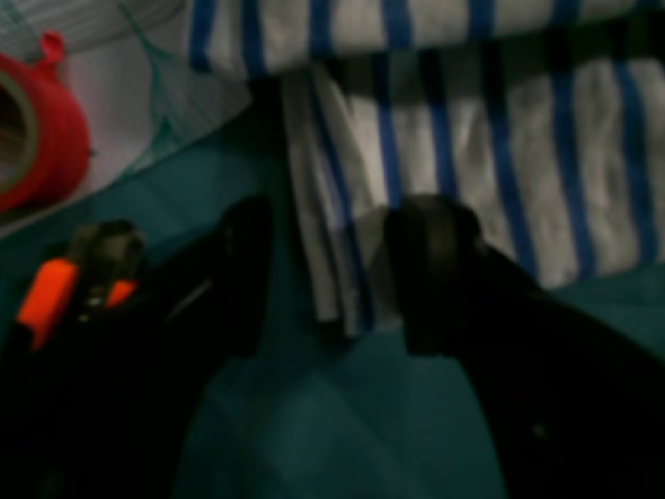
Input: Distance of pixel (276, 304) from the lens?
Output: Approx. 13.1 centimetres.
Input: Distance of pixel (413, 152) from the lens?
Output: Approx. 11.7 centimetres.
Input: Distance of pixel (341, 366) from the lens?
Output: Approx. 13.2 centimetres.
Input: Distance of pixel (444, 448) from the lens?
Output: Approx. 13.2 centimetres.
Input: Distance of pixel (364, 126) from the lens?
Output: Approx. 11.5 centimetres.
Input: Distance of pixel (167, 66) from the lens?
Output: Approx. 12.4 centimetres.
